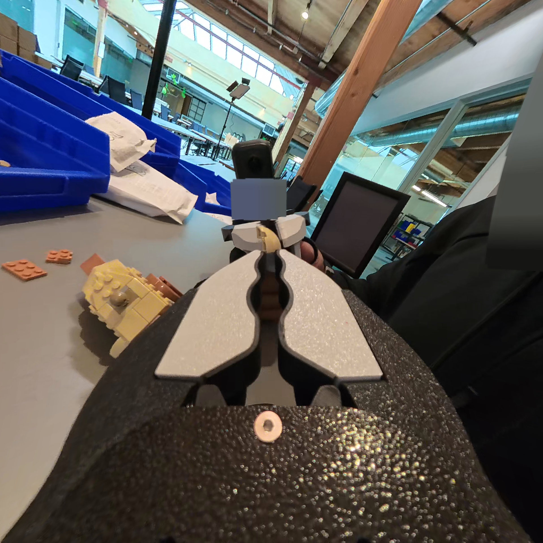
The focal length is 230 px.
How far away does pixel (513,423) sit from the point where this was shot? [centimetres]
I'd say 15.3 centimetres.

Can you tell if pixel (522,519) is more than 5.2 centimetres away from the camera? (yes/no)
yes

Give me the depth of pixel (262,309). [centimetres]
Somewhere near 25.9 centimetres.

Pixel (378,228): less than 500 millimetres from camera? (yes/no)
no

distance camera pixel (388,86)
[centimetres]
380.6 centimetres from the camera.

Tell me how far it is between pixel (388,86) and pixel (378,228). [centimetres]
Approximately 453.2 centimetres.

